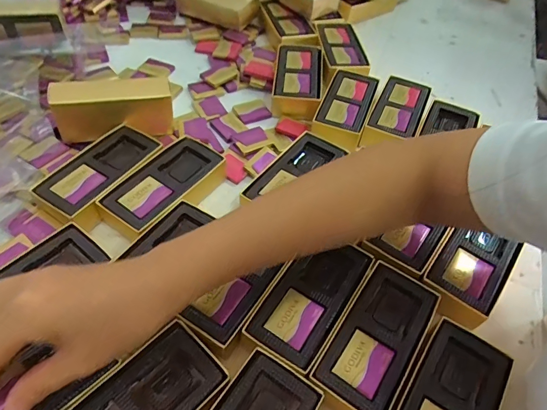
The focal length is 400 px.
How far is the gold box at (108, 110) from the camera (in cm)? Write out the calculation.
Endpoints: (50, 112), (172, 106)
Actual size ≈ 12.8 cm
Size in the image = √((172 - 50)² + (112 - 106)²) = 122 px
Depth = focal length · actual size / size in the image = 400 · 12.8 / 122 = 42.0 cm
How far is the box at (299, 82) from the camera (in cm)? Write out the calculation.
Endpoints: (302, 45), (293, 118)
Actual size ≈ 9.2 cm
Size in the image = √((302 - 293)² + (118 - 45)²) = 74 px
Depth = focal length · actual size / size in the image = 400 · 9.2 / 74 = 49.7 cm
